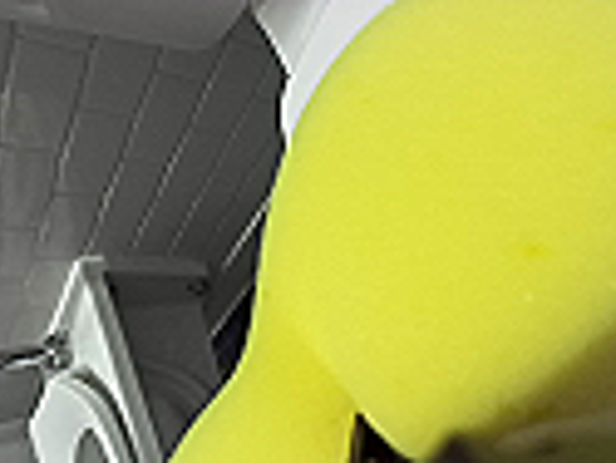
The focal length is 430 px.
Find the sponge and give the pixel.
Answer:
[514, 233]

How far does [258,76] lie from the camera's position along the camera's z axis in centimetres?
69.2

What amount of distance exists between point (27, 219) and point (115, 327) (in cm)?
22.5

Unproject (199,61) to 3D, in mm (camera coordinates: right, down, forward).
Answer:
(-157, -247, 633)

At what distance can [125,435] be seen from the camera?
2.157ft

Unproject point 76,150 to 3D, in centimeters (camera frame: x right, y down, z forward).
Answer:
(-34.4, -12.1, 65.2)

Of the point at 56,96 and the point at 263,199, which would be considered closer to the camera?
the point at 56,96

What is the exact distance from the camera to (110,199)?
74.6cm

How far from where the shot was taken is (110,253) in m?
0.840

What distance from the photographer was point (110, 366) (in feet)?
2.299

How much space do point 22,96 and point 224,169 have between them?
327 mm

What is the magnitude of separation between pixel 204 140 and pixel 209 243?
283 millimetres

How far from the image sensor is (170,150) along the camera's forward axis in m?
0.723

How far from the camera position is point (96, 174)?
69.9 cm

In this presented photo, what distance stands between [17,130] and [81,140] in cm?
7.8

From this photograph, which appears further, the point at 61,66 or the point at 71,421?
the point at 71,421

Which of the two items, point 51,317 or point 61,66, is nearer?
point 61,66

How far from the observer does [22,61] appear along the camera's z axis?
0.534m
